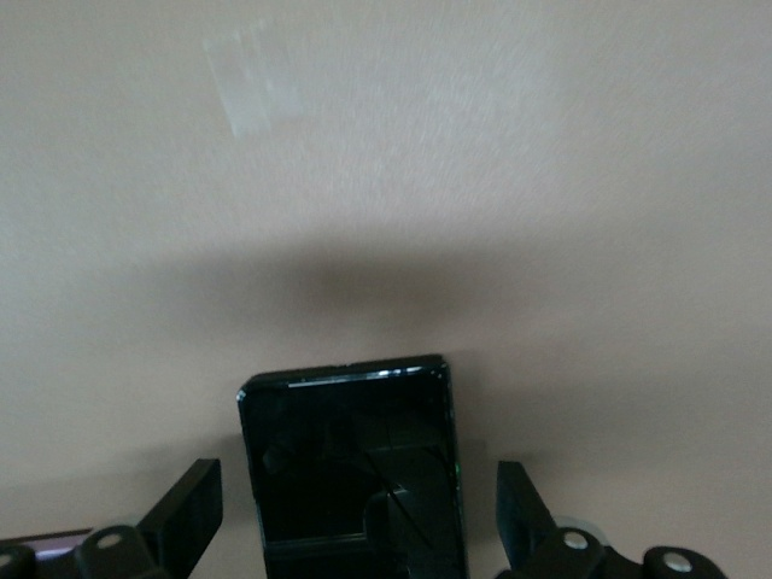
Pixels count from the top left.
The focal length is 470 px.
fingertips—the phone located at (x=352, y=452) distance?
~1.6 cm

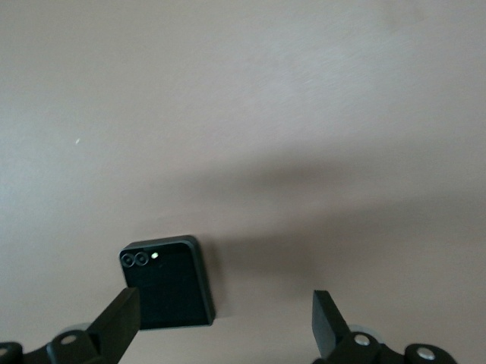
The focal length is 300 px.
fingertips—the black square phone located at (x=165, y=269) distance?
~10.9 cm

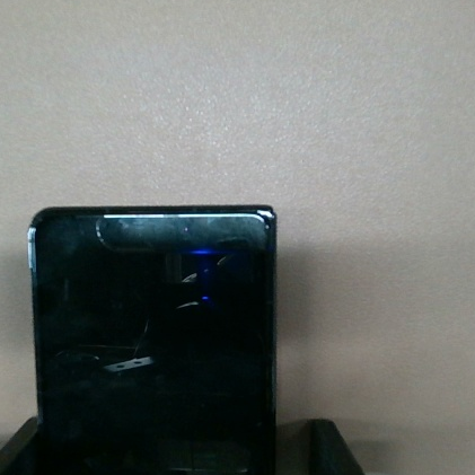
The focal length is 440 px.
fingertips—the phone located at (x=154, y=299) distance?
~7.3 cm

